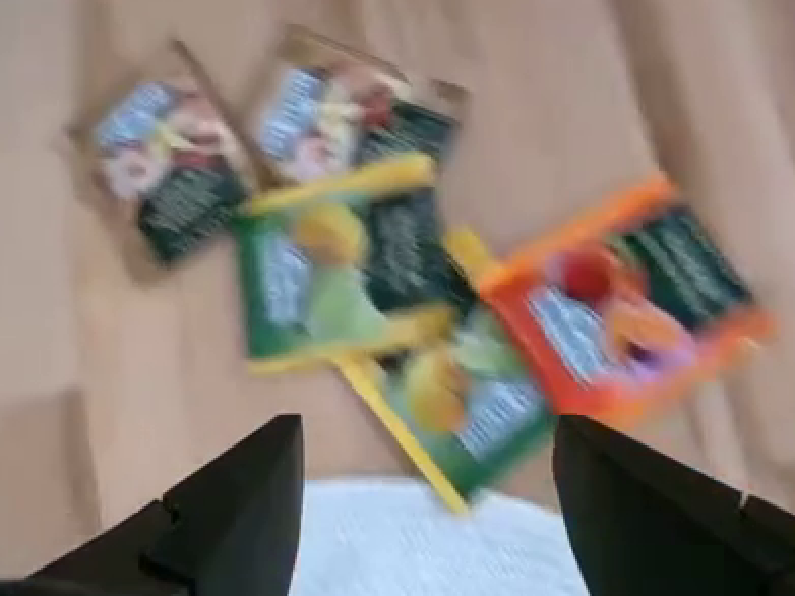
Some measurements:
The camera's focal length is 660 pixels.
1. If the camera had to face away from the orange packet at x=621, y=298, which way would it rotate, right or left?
Left.
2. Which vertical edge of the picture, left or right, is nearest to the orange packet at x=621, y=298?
Right.
